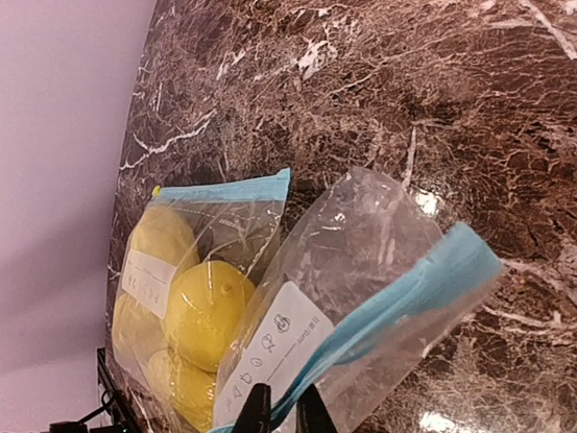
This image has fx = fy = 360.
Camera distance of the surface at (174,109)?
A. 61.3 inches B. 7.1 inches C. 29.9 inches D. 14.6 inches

D

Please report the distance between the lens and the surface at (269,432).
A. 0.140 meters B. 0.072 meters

B

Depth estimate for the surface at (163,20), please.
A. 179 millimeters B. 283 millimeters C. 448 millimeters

C

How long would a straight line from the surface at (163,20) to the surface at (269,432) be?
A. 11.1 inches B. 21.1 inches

B

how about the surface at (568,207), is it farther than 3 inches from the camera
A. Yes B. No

A

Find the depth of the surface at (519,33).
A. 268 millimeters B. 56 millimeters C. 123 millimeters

C

